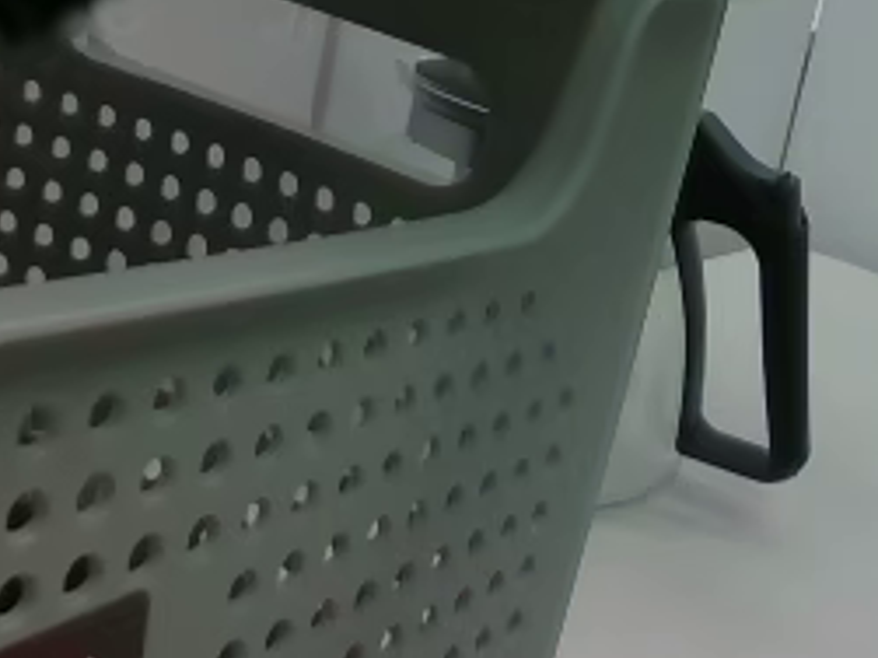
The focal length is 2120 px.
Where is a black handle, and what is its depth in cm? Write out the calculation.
Location: (732, 187)
Opposite edges: (741, 145), (741, 474)
Span in the image = 474 − 145 = 329 px
Physical span ≈ 10.1 cm
Depth = focal length × physical span / span in the image = 2120 × 10.1 / 329 = 65.1 cm
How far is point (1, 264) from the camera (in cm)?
47.9
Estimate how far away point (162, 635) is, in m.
0.270
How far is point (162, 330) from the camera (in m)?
0.246
